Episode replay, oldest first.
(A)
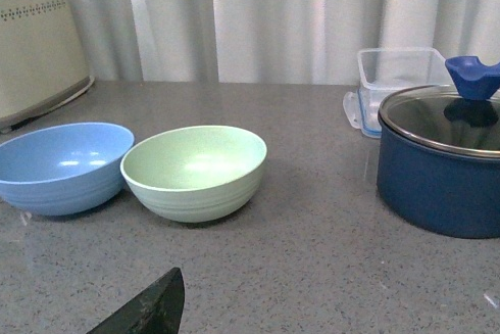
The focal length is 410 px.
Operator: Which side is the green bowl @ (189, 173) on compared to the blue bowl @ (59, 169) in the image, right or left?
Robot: Right.
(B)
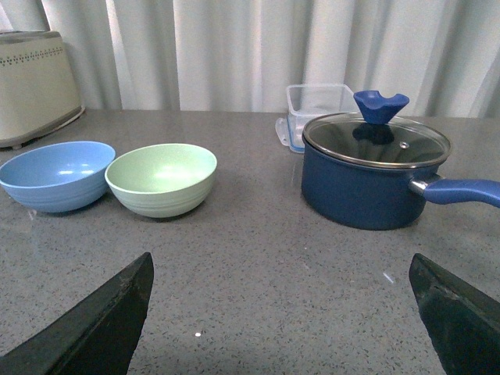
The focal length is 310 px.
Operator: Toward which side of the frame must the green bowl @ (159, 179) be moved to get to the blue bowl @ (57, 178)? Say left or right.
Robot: Left.
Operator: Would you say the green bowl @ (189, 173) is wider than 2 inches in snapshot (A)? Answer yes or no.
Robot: Yes.
